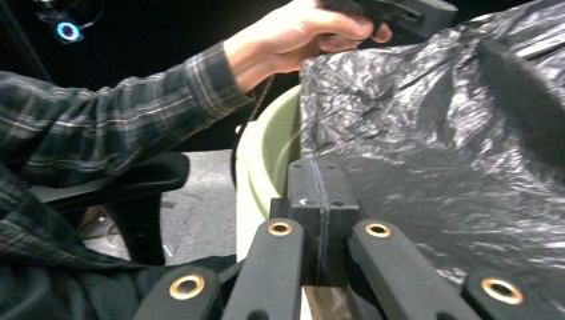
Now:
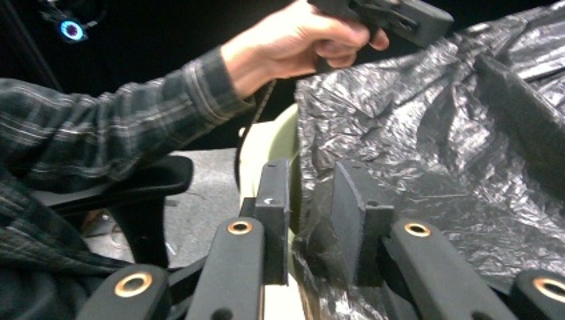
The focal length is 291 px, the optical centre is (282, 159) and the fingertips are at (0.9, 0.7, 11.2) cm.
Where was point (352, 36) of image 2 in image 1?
[356, 30]
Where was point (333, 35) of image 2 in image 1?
[337, 29]
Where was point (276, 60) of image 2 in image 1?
[279, 55]
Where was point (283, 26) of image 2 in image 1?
[286, 20]
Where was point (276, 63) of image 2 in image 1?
[278, 57]
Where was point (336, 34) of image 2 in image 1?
[340, 27]
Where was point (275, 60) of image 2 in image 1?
[277, 55]
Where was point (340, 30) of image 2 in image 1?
[344, 23]
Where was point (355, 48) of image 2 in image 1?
[357, 42]
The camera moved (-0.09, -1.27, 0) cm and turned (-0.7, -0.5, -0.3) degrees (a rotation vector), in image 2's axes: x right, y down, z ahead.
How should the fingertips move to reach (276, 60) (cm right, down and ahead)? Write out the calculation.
Match in image 1: (279, 55)
Lens distortion: small
Corrected for the turn = (279, 55) rotated by (0.7, 0.5, 0.3) degrees = (282, 51)
Disparity in y = 51 - 60 = -9 px, too small to triangulate
Estimated depth ~ 32.1 cm
Right of the camera = (x - centre x) * depth / focal length = (276 - 282) * 32.1 / 291 = -0.7 cm
Down from the camera = (y - centre y) * depth / focal length = (60 - 159) * 32.1 / 291 = -10.9 cm
Offset = (right, down, depth) - fingertips = (-0.7, -10.9, 32.1) - (0.9, 0.7, 11.2) = (-1.6, -11.6, 20.9) cm
Would the fingertips close on that exact spot? no
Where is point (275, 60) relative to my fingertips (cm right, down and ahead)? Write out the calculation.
Match in image 1: (277, 55)
Lens distortion: small
Corrected for the turn = (277, 55) rotated by (0.7, 0.5, 0.3) degrees = (280, 51)
Disparity in y = 51 - 60 = -9 px, too small to triangulate
Estimated depth ~ 32.1 cm
Right of the camera = (x - centre x) * depth / focal length = (275 - 282) * 32.1 / 291 = -0.8 cm
Down from the camera = (y - centre y) * depth / focal length = (60 - 159) * 32.1 / 291 = -10.9 cm
Offset = (right, down, depth) - fingertips = (-0.8, -10.9, 32.1) - (0.9, 0.7, 11.2) = (-1.7, -11.6, 20.9) cm
Would the fingertips close on that exact spot? no
